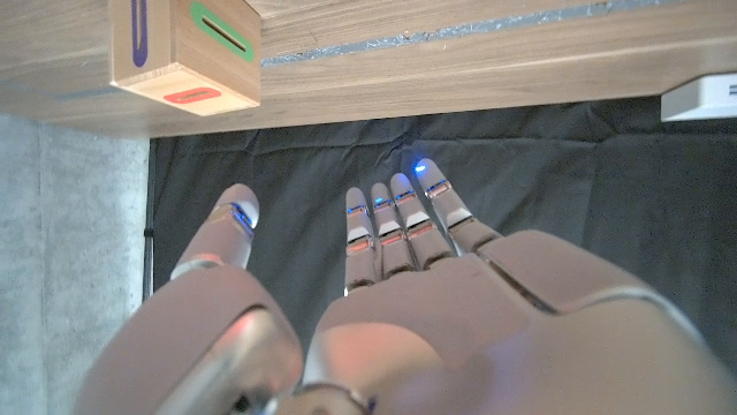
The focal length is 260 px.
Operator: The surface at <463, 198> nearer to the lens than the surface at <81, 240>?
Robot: Yes.
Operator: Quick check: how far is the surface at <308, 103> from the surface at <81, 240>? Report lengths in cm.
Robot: 73.6
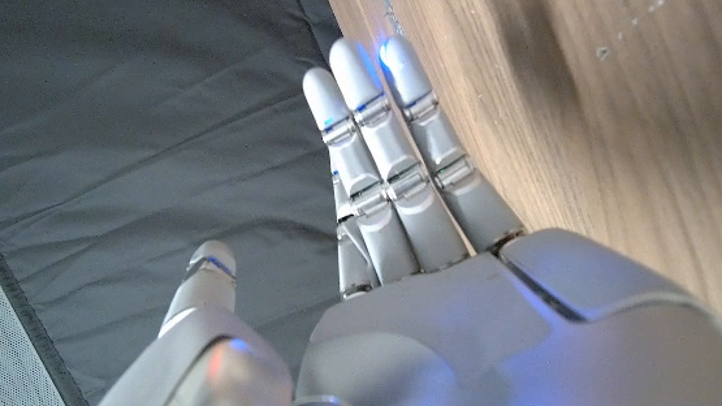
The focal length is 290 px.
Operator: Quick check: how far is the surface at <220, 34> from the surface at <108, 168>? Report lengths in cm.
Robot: 33.4
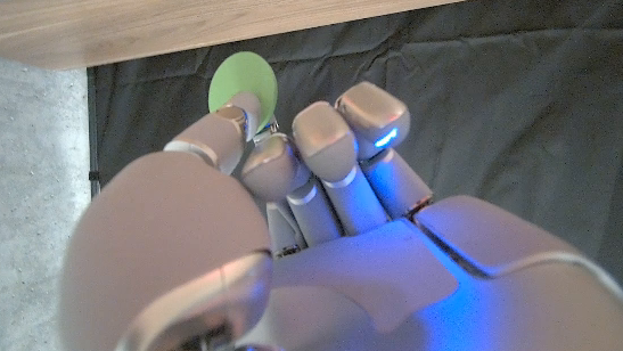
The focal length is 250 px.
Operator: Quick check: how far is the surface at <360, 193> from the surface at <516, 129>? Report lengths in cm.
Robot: 53.9
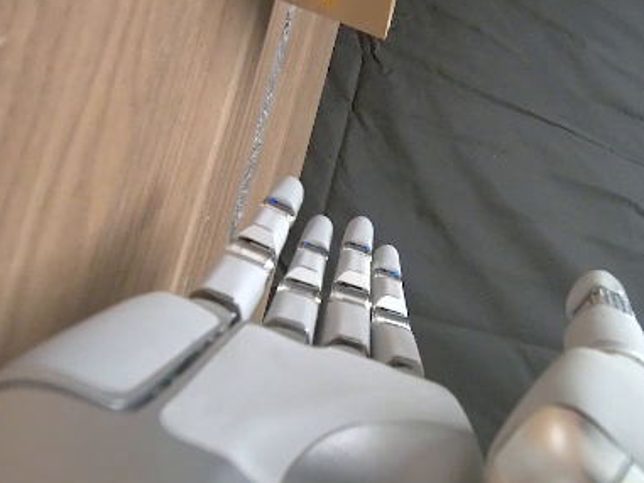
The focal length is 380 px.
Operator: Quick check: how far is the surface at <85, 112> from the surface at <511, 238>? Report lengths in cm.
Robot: 61.9
